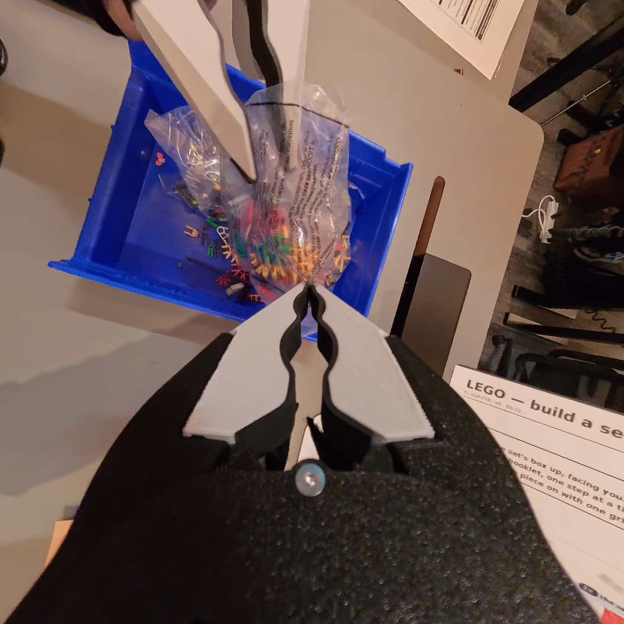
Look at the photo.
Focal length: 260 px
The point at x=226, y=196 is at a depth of 17.2 cm.
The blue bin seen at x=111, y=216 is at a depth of 27.2 cm.
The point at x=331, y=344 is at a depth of 9.6 cm.
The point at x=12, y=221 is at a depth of 28.2 cm.
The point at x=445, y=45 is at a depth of 50.1 cm.
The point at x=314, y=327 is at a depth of 20.0 cm.
